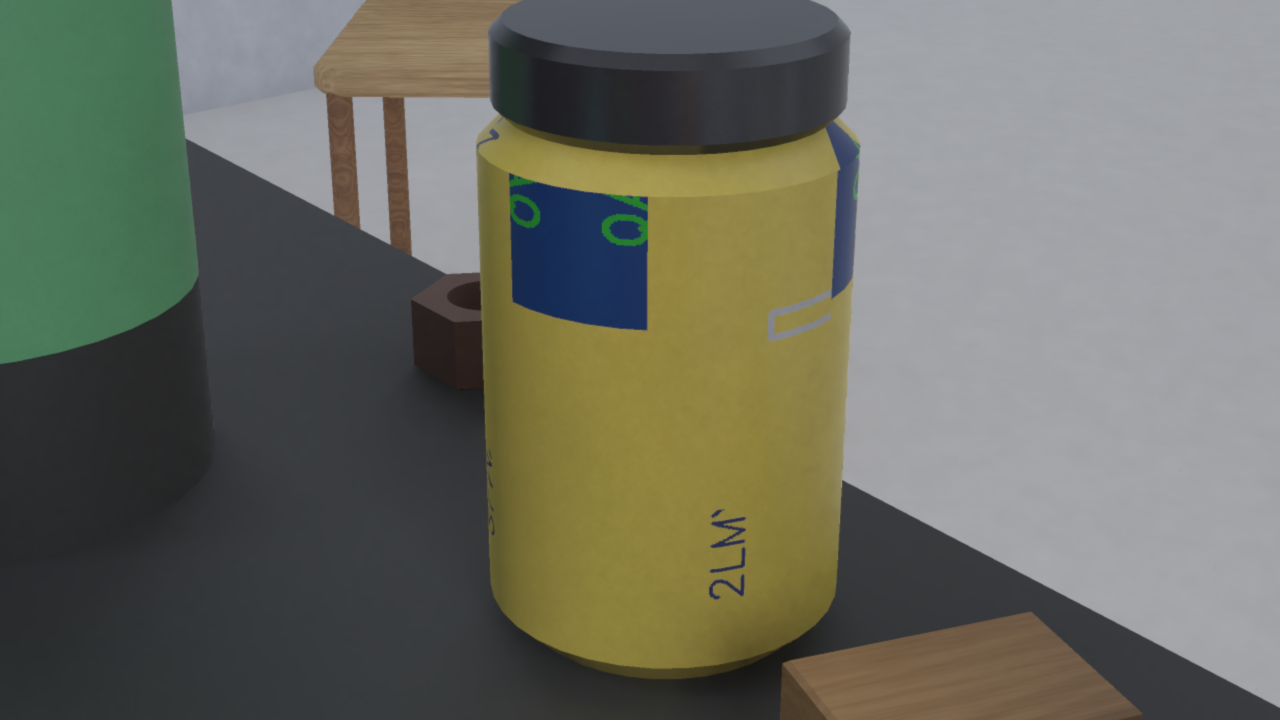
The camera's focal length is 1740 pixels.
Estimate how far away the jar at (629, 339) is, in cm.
28.0
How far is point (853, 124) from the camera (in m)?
3.403
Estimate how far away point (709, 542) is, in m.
0.276
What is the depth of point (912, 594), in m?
0.318
